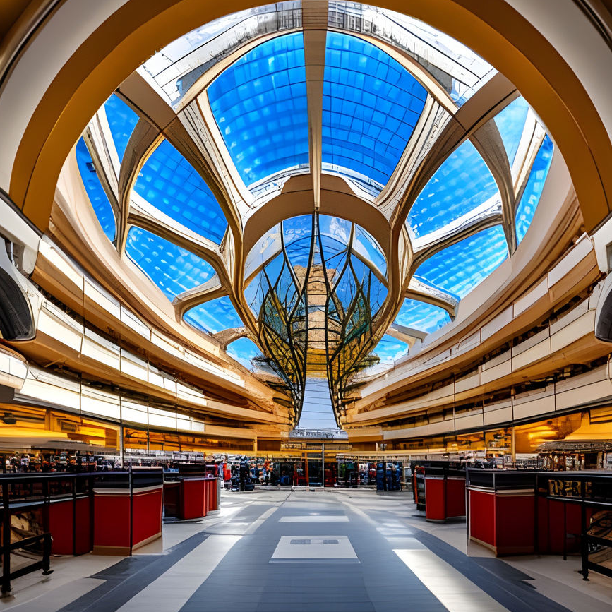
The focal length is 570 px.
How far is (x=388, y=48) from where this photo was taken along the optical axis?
44.0ft

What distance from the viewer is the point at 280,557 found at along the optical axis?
7747mm

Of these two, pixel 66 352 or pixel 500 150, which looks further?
pixel 500 150

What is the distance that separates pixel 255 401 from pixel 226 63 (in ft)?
131

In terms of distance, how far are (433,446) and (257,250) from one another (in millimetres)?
18124

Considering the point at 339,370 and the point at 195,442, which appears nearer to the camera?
the point at 195,442

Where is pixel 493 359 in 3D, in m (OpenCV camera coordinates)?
(7.55, 2.14, 22.72)

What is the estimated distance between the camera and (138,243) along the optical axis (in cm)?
2226

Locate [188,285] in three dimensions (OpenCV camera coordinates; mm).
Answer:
(-5821, -1031, 28032)

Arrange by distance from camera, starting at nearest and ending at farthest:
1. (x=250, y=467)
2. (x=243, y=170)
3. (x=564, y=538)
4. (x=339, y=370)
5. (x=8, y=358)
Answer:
1. (x=564, y=538)
2. (x=8, y=358)
3. (x=243, y=170)
4. (x=250, y=467)
5. (x=339, y=370)

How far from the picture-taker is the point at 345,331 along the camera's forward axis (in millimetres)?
40569

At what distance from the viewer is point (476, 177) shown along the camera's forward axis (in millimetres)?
19333

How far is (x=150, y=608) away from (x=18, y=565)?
8.48ft

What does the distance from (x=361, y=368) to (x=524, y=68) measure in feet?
135

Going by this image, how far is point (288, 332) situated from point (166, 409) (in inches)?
504

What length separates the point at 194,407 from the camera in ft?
121

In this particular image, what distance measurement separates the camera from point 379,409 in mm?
46859

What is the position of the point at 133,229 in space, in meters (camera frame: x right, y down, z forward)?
(-6.54, -2.93, 21.47)

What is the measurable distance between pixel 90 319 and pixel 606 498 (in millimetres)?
12660

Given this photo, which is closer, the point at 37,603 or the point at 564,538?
the point at 37,603

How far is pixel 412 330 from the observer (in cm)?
3876

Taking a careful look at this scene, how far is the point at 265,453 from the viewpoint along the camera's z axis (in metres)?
51.5

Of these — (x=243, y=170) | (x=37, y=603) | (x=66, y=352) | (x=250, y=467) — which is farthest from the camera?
(x=250, y=467)
